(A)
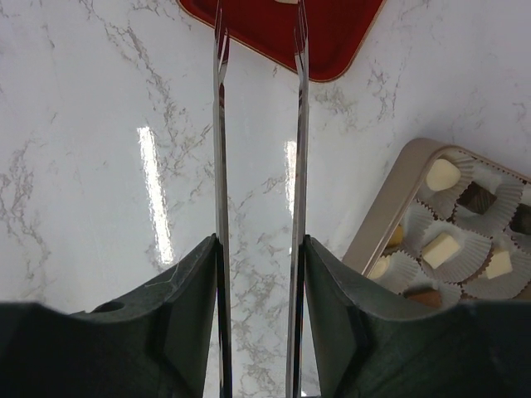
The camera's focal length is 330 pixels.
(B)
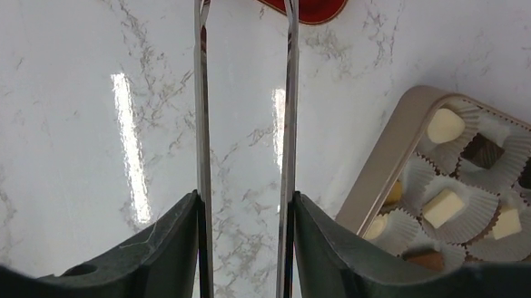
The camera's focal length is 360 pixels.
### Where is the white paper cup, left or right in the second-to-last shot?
right

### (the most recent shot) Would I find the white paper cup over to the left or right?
right

